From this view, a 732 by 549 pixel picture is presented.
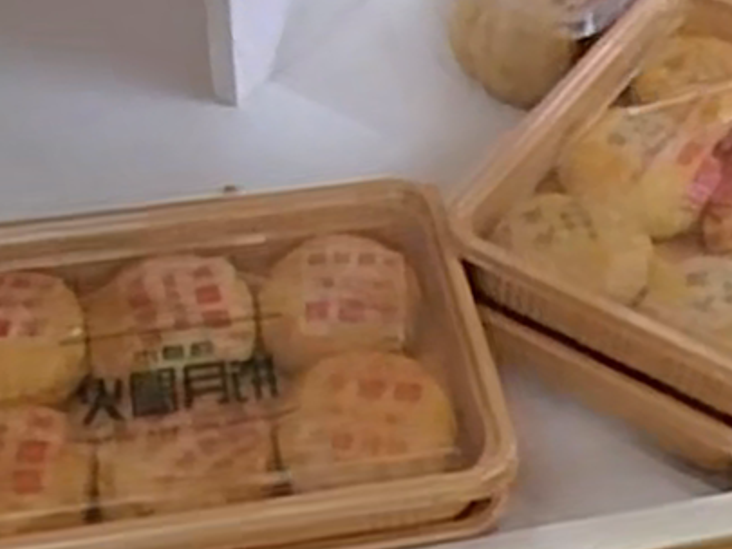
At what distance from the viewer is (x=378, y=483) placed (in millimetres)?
569

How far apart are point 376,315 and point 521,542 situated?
4.93 inches

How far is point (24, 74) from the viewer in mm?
876

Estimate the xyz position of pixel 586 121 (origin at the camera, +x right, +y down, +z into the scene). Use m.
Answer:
(0.117, -0.081, 0.742)

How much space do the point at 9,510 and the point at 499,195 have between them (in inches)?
10.94

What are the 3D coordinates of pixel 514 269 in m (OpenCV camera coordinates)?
(0.069, -0.002, 0.652)

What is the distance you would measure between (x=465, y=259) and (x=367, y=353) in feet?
0.212

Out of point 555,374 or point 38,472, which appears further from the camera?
point 555,374

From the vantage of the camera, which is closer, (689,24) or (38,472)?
(38,472)

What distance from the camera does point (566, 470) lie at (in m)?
0.662

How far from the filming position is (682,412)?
637 millimetres

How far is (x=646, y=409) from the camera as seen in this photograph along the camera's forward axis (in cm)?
65.0

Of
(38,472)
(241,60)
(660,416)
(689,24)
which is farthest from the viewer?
(241,60)

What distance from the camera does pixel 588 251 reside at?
66.9cm

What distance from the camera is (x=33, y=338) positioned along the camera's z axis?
0.639 meters

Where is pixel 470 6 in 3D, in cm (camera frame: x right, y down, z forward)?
(6.3, -16.1, 83.2)

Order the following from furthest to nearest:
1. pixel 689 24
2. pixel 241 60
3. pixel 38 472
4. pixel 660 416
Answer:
pixel 241 60
pixel 689 24
pixel 660 416
pixel 38 472

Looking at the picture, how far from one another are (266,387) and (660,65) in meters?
0.308

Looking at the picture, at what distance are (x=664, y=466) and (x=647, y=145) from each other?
16.9 cm

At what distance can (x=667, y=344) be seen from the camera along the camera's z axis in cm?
61.8

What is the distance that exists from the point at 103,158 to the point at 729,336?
412 mm

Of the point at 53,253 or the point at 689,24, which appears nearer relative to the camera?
the point at 53,253

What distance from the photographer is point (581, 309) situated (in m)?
0.639
